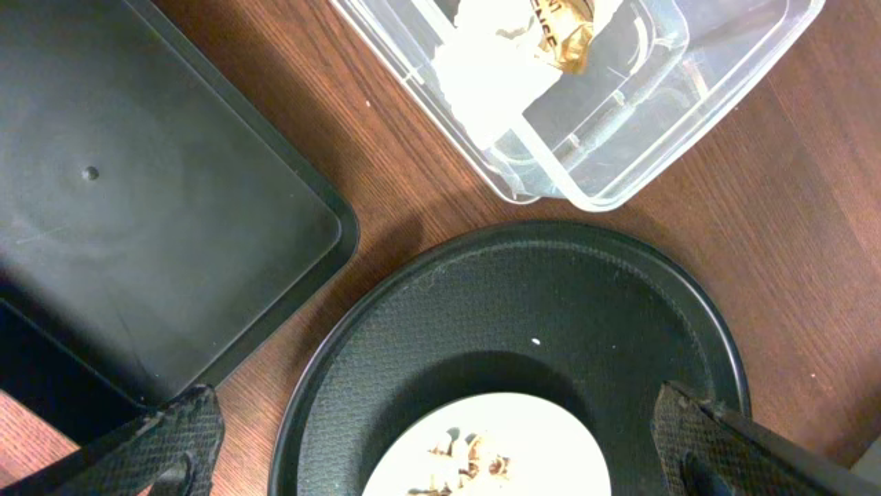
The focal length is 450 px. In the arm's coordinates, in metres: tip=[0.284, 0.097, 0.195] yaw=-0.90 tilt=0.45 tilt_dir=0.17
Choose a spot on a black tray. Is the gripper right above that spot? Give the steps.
Black tray: at (543, 309)
Spot straight below the gripper: (368, 280)
Error right in the image: about 0.124 m
Error up in the image: about -0.023 m
Image right, in the arm's axes = (cos(yaw), sin(yaw)) = (cos(-0.90), sin(-0.90)) = (0.622, -0.783)
Image up, in the arm's axes = (-sin(yaw), cos(yaw)) = (0.783, 0.622)
Move = error right * image right + error up * image up = 0.124 * (0.622, -0.783) + (-0.023) * (0.783, 0.622) = (0.059, -0.111) m
New position = tip + move = (0.284, 0.097) + (0.059, -0.111) = (0.343, -0.014) m
Length of the move = sqrt(0.059^2 + (-0.111)^2) = 0.126 m
Lined up (within 0.02 m)? 0.126 >= 0.02, so no
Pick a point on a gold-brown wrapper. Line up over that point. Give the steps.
Gold-brown wrapper: at (573, 26)
Spot straight below the gripper: (368, 280)
Error right in the image: about 0.116 m
Error up in the image: about 0.156 m
Image right, in the arm's axes = (cos(yaw), sin(yaw)) = (cos(-0.90), sin(-0.90)) = (0.622, -0.783)
Image up, in the arm's axes = (-sin(yaw), cos(yaw)) = (0.783, 0.622)
Move = error right * image right + error up * image up = 0.116 * (0.622, -0.783) + 0.156 * (0.783, 0.622) = (0.194, 0.006) m
New position = tip + move = (0.284, 0.097) + (0.194, 0.006) = (0.478, 0.103) m
Length of the move = sqrt(0.194^2 + 0.006^2) = 0.194 m
Lined up before moving (within 0.02 m)? 0.194 >= 0.02, so no
